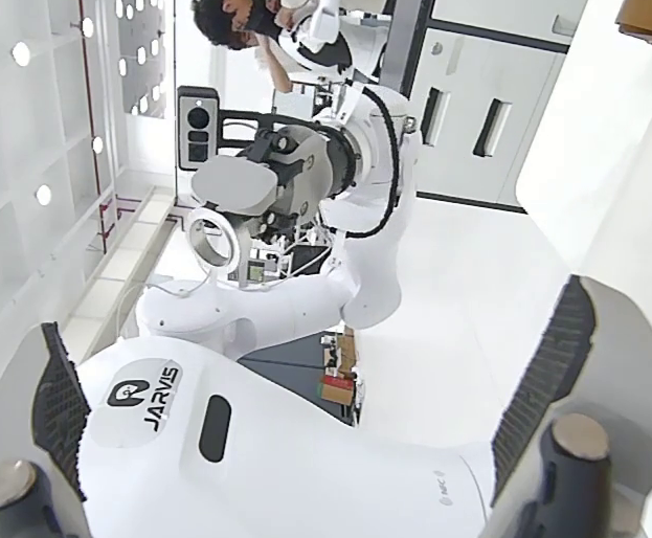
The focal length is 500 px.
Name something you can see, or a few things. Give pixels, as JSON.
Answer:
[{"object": "silver ring collar", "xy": [216, 231]}]

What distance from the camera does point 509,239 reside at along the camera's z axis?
2.81m

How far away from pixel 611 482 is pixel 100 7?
22.772 feet

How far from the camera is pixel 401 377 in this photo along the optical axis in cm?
389.3

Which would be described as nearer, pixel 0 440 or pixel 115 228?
pixel 0 440

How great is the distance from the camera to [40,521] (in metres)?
0.07

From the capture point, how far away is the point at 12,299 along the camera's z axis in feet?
15.97

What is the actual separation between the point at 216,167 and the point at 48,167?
5900mm

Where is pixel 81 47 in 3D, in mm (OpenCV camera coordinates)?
(-2815, -2480, 5721)

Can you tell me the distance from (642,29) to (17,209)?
5472 millimetres

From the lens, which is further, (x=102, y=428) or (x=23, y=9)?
(x=23, y=9)

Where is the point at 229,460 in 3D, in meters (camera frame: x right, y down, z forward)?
(-0.084, 0.156, 0.399)

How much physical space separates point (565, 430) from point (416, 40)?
101.6 cm

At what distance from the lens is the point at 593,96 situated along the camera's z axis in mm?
697

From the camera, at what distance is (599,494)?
0.219 feet

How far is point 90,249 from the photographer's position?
6173 mm

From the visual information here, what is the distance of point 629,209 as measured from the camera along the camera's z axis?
471 millimetres

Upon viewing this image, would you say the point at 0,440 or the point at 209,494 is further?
the point at 209,494
